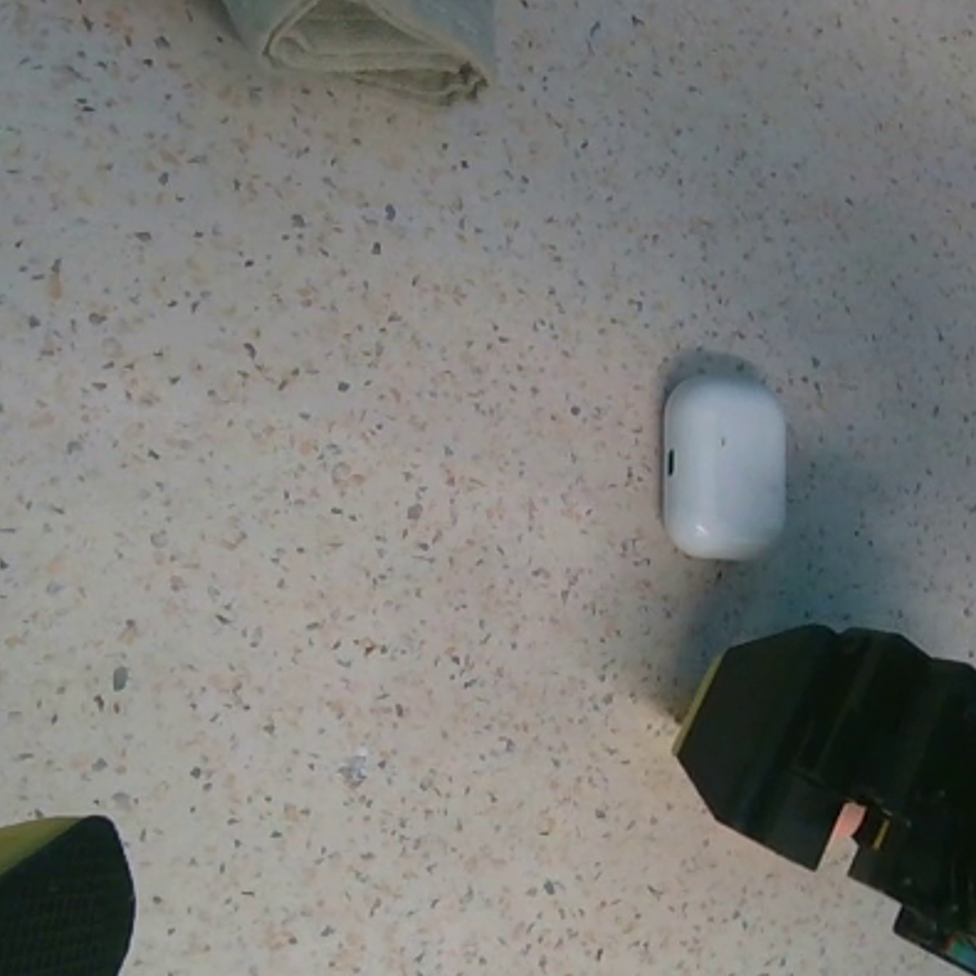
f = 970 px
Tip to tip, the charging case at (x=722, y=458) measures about 6 cm.
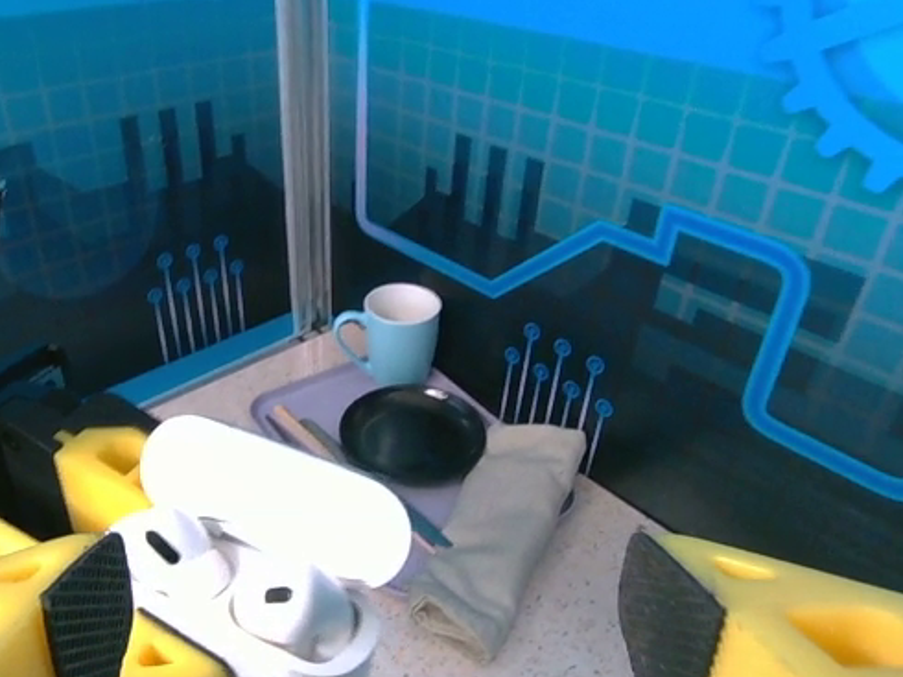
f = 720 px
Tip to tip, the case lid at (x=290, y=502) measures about 6 cm.
